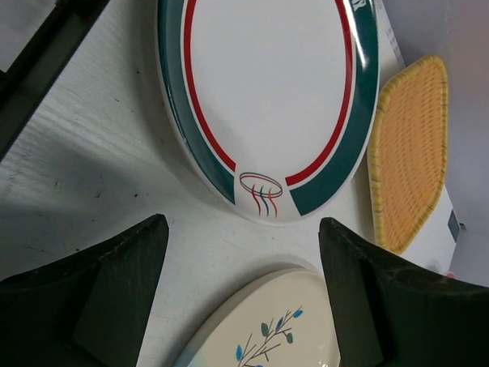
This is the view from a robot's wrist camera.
Question: Please estimate the fingertips' distance from the green-striped plate at column 267, row 79.
Answer: Around 0.107 metres, I'd say.

